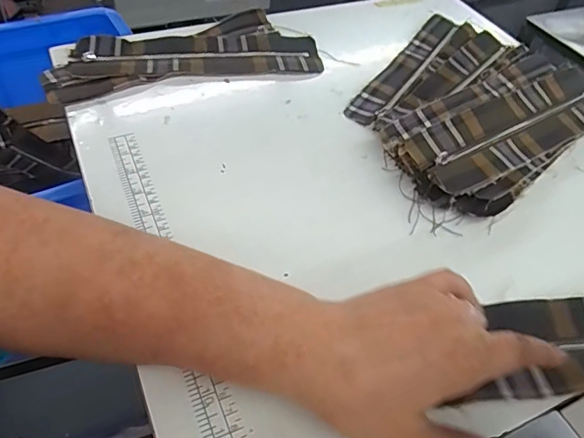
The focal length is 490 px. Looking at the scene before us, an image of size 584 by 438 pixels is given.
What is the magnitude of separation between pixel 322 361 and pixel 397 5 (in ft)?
1.76

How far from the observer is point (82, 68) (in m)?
0.49

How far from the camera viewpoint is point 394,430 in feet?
0.83

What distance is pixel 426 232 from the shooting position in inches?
15.29

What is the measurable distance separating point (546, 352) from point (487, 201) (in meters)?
0.14

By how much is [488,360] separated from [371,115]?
284 millimetres

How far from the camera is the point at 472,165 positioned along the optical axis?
40.4cm

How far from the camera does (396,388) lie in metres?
0.25

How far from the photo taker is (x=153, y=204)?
1.273ft

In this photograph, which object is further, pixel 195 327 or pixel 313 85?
pixel 313 85

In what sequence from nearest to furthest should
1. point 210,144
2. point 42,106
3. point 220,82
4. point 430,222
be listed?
1. point 430,222
2. point 210,144
3. point 220,82
4. point 42,106

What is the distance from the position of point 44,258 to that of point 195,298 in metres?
0.08

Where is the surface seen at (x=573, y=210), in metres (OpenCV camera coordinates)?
(0.248, -0.008, 0.430)

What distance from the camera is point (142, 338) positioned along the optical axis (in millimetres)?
258

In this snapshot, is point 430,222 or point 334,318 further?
point 430,222

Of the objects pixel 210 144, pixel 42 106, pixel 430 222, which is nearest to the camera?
pixel 430 222

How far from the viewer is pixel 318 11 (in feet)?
2.05

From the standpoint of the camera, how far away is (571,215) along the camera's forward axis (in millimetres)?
427

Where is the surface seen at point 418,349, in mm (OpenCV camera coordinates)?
(65, 67, 254)

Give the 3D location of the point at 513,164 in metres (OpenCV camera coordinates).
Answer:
(0.190, -0.047, 0.418)

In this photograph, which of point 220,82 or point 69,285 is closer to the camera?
point 69,285

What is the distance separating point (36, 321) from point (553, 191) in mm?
413

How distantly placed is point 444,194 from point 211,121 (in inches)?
8.72
